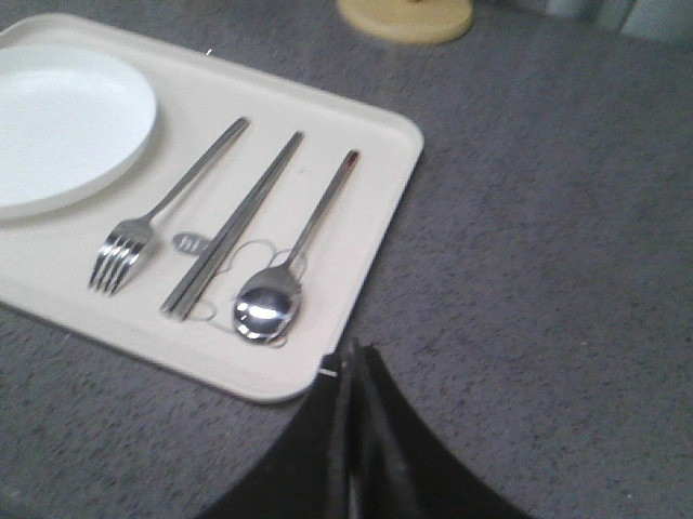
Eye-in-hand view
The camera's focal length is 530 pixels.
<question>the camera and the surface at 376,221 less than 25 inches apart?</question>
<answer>yes</answer>
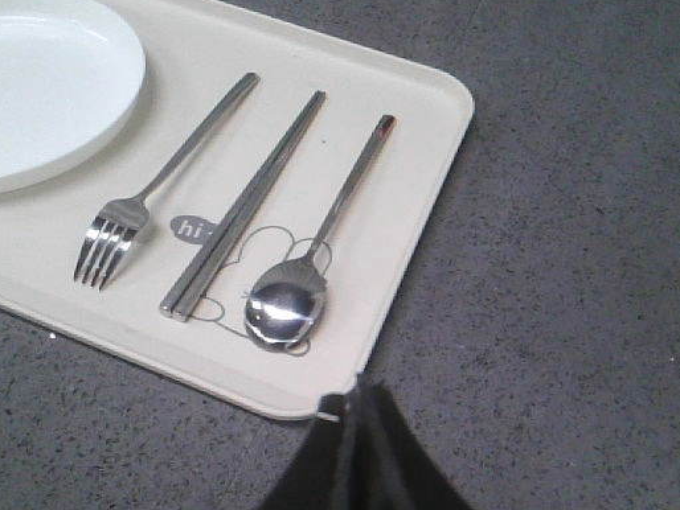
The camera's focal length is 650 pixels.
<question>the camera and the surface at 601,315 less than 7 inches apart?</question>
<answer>no</answer>
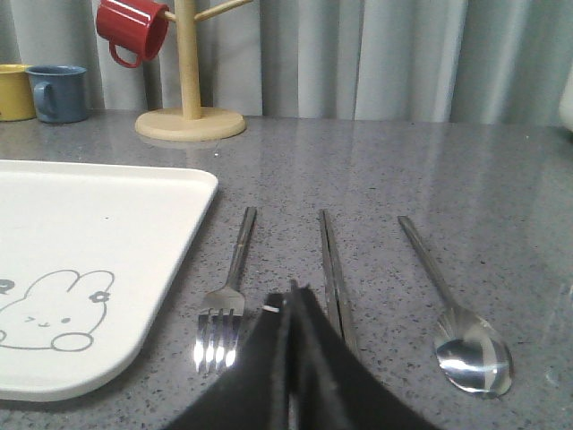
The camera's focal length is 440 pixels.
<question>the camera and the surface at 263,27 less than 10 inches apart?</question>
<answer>no</answer>
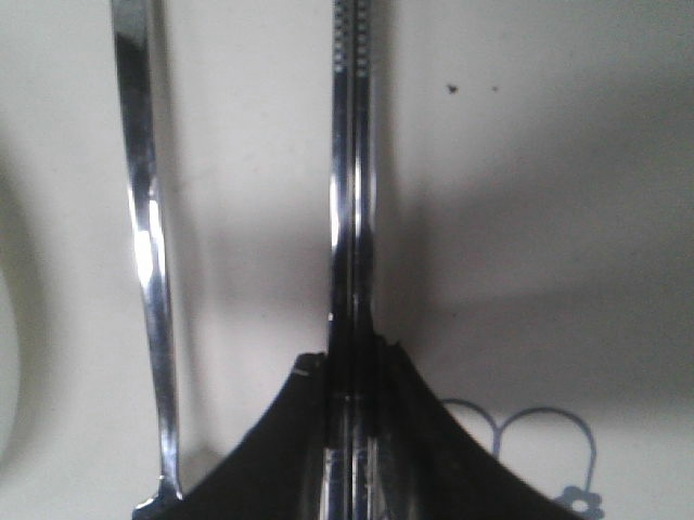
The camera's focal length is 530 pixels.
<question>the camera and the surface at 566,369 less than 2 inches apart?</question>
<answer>no</answer>
